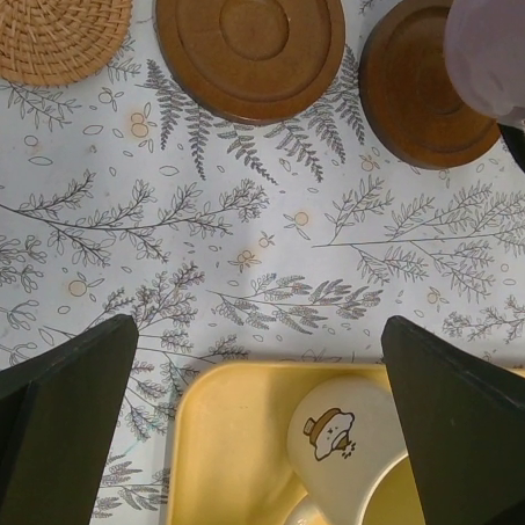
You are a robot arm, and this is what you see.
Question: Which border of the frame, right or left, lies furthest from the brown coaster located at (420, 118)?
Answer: left

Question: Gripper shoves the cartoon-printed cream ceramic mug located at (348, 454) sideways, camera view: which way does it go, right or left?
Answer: right

